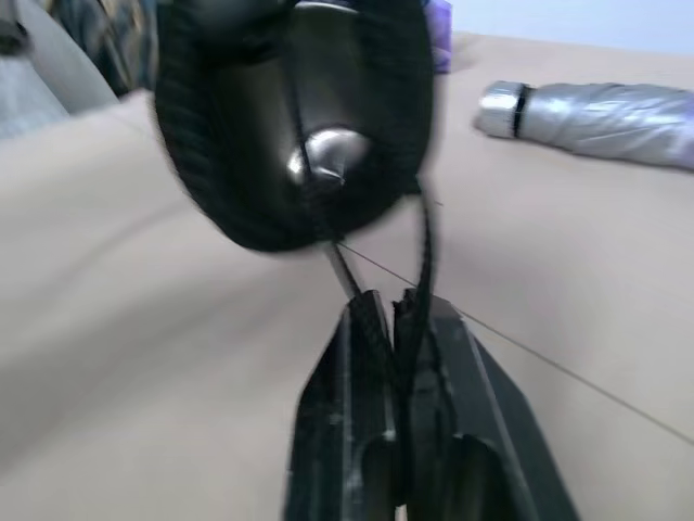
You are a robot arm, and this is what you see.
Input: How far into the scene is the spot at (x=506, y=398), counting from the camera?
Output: 6.4 centimeters
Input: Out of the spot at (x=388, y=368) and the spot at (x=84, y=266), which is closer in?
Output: the spot at (x=388, y=368)
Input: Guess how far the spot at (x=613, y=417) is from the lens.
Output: 15.0 centimeters
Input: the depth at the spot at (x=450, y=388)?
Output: 6.4 centimeters
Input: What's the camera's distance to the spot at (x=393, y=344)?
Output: 7.6 centimeters
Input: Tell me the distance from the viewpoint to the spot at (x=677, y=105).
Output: 24.5 centimeters
